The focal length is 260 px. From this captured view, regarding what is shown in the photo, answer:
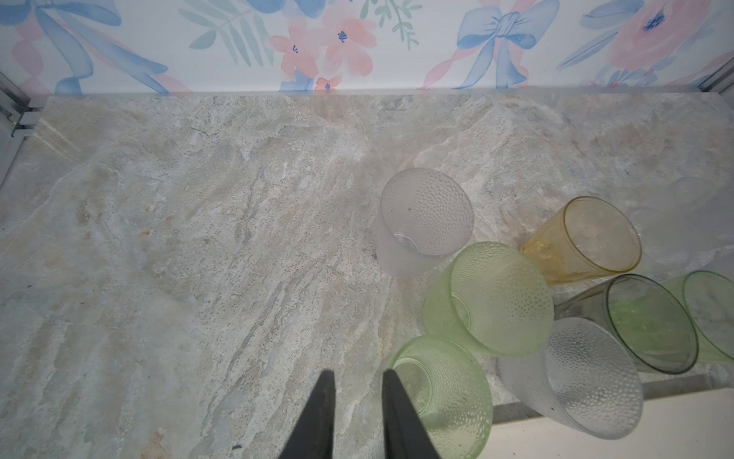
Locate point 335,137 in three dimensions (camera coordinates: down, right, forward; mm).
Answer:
(-127, -37, 360)

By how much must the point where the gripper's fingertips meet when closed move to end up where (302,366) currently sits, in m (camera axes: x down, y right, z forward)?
(0.065, -0.054, 0.149)

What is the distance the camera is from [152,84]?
37.2 cm

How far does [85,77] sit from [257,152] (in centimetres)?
26.3

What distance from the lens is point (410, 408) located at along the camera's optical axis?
0.240 feet

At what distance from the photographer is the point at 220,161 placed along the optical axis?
1.065 feet

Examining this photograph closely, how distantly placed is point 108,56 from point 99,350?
345 mm

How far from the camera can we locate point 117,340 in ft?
0.778

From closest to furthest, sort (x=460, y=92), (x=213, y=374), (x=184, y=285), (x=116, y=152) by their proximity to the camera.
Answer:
1. (x=213, y=374)
2. (x=184, y=285)
3. (x=116, y=152)
4. (x=460, y=92)

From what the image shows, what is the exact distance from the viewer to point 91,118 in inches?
13.09

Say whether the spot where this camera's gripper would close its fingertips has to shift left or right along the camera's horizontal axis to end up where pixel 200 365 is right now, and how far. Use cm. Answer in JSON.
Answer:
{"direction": "left", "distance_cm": 14.7}

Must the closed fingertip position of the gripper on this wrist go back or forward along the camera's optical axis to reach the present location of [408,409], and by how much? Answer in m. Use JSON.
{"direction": "back", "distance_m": 0.022}

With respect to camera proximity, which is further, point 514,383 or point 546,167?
point 546,167

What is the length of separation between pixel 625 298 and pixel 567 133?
271 mm

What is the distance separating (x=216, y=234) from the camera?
0.287m

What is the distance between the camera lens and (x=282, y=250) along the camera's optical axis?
28.7 cm

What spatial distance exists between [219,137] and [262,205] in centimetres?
11.7

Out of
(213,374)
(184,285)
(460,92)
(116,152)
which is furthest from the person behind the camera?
(460,92)

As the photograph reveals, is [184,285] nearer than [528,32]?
Yes

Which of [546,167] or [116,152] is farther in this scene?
[546,167]

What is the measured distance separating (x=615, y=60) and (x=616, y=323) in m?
0.457

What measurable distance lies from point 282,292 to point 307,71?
312 mm

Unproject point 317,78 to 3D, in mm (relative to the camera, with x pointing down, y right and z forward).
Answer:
(-227, -69, 400)

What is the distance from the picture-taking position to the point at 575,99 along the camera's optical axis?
44.3 centimetres

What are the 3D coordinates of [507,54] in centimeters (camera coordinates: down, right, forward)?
(-27.2, 23.6, 41.5)

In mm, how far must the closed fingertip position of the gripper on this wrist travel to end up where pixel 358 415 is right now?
170

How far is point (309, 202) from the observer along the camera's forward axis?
0.315 metres
